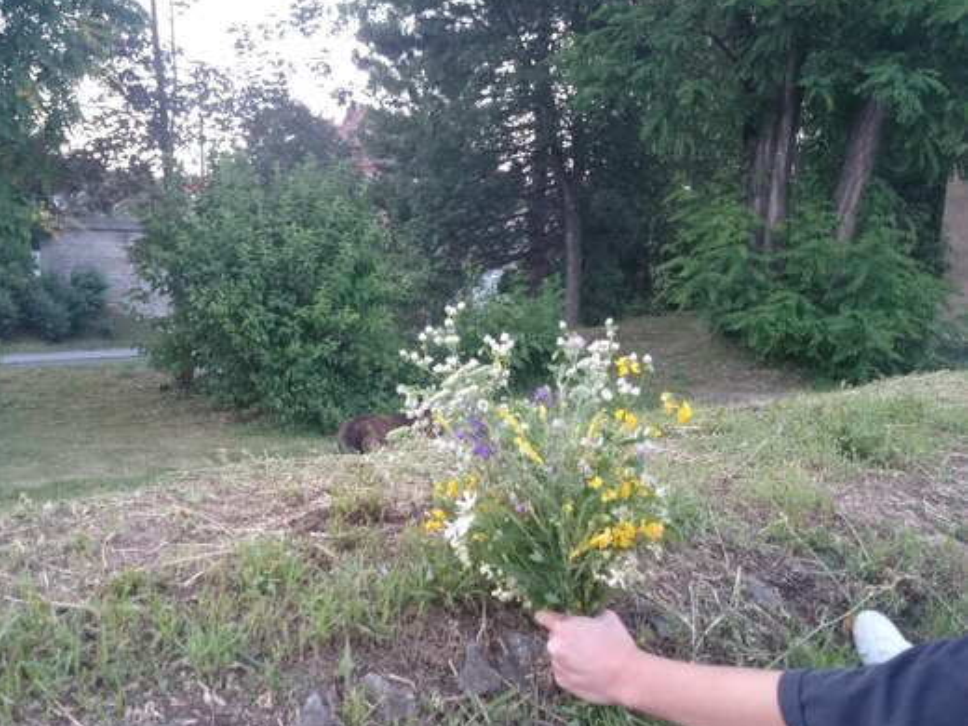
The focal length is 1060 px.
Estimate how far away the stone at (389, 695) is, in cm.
236.9
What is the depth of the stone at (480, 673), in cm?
247.7
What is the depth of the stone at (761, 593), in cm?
301.2
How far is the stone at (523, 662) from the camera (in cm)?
252.5
